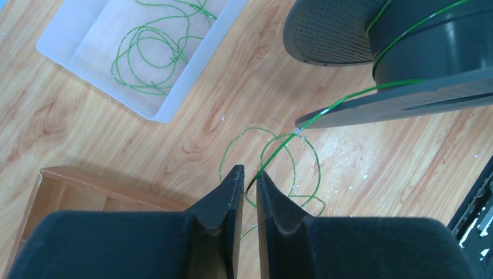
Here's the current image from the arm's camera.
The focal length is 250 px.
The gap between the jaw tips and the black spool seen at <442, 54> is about 12 centimeters.
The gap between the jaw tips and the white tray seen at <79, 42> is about 35 centimeters.
